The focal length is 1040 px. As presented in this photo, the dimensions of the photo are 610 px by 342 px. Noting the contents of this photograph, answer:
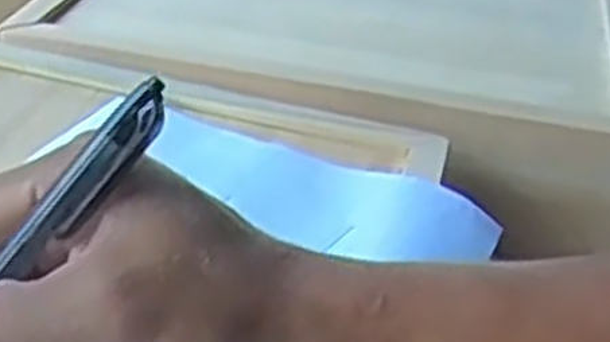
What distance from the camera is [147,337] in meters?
0.300

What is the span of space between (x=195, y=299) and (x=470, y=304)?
86 mm

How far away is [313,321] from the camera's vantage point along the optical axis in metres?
0.323

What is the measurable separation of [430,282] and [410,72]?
0.264 m

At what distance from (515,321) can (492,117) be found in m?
0.227

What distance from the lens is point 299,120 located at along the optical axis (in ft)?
1.711

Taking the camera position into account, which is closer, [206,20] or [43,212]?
[43,212]

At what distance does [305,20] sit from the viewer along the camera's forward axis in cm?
64.1

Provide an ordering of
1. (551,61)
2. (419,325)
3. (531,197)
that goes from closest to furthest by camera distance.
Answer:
(419,325) < (531,197) < (551,61)

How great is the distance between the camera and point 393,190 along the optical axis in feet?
1.551

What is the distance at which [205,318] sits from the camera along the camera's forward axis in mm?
305

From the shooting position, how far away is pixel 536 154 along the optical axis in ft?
1.765

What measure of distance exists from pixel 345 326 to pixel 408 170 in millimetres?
177

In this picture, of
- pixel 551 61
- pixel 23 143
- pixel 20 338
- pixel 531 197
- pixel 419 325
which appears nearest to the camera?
pixel 20 338

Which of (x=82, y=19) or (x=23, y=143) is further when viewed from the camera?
(x=82, y=19)

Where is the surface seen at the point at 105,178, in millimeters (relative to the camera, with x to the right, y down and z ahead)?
(-60, 2, 313)

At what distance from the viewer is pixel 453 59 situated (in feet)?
1.978

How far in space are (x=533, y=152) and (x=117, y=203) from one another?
0.282m

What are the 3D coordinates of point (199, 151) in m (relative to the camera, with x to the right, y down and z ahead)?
(-0.049, -0.009, 0.492)

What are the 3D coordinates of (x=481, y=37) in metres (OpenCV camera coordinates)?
(0.108, -0.082, 0.637)

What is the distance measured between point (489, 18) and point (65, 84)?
28.0 cm

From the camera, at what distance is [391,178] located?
0.481 meters

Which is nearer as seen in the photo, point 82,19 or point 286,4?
point 82,19
